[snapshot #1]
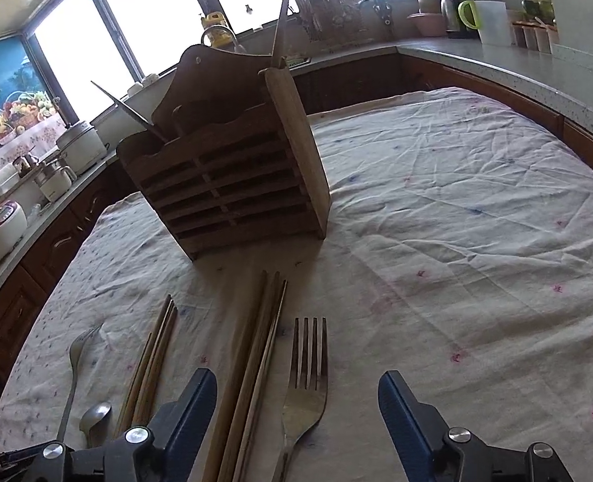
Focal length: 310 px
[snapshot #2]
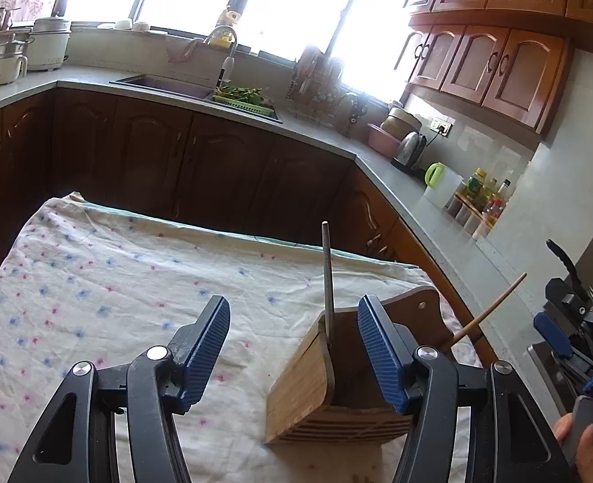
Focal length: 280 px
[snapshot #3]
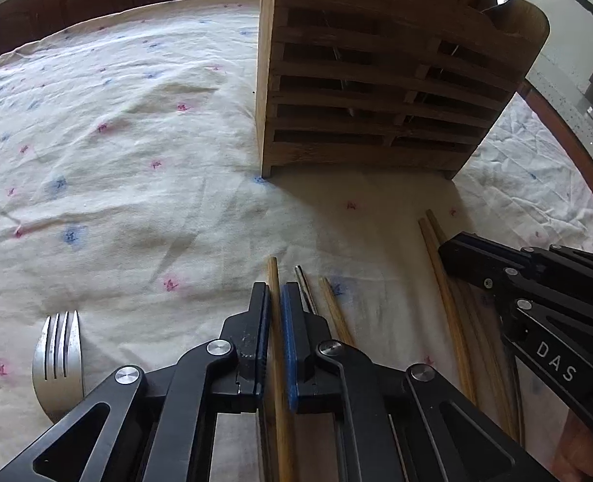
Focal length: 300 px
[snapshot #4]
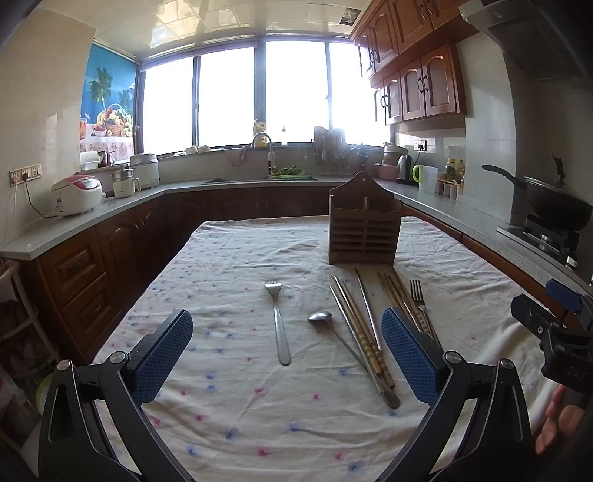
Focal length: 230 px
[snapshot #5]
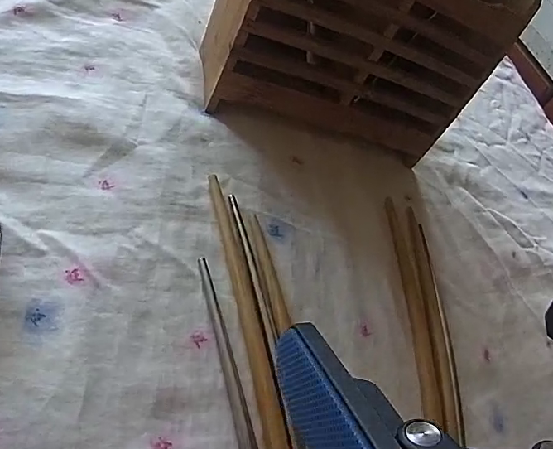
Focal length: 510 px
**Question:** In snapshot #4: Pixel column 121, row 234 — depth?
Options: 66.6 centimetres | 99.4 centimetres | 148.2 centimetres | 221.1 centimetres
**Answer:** 99.4 centimetres

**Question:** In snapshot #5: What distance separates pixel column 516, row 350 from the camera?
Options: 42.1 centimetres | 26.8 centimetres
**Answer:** 26.8 centimetres

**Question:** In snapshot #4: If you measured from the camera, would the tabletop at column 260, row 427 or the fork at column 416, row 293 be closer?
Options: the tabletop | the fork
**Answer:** the tabletop

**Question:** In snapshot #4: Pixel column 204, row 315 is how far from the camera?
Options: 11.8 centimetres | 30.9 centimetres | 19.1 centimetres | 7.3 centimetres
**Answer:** 30.9 centimetres

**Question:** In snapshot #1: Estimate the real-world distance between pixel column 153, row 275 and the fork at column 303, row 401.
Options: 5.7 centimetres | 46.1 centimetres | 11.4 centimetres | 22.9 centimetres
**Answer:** 22.9 centimetres

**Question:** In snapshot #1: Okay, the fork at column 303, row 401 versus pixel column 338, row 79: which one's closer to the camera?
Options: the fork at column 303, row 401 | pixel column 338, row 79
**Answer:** the fork at column 303, row 401

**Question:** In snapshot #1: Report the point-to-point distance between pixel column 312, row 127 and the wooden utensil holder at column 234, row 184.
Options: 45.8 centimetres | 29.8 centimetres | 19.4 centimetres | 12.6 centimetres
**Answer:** 29.8 centimetres

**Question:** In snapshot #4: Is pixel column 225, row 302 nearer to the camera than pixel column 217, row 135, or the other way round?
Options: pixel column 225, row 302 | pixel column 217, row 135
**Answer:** pixel column 225, row 302

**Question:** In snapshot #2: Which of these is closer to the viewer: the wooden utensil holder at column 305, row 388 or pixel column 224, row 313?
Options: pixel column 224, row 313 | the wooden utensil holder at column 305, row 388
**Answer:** pixel column 224, row 313

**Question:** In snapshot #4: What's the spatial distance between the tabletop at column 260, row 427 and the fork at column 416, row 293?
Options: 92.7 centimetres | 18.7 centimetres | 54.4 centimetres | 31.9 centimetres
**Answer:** 31.9 centimetres

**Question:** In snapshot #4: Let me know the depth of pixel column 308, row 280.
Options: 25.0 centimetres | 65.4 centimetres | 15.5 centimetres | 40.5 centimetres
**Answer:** 40.5 centimetres

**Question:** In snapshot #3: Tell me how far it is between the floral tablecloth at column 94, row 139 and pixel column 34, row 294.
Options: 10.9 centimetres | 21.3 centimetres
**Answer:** 10.9 centimetres

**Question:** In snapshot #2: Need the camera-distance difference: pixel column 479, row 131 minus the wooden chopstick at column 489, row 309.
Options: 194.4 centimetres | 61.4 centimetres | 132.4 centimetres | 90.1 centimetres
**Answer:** 90.1 centimetres

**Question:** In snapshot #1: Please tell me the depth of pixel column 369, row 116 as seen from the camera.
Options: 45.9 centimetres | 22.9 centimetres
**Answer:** 45.9 centimetres

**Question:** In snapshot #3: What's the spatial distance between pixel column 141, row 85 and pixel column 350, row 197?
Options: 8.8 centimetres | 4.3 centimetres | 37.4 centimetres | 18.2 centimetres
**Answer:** 18.2 centimetres

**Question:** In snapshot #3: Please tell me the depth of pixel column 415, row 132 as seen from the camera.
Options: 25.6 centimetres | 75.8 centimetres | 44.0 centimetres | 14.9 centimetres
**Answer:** 14.9 centimetres

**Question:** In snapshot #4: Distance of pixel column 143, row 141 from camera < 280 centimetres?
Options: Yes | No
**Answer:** Yes

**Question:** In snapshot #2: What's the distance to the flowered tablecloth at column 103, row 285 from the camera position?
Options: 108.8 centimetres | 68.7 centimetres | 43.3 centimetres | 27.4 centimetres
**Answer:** 27.4 centimetres

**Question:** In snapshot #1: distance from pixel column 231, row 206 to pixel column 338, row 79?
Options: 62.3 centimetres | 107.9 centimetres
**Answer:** 107.9 centimetres

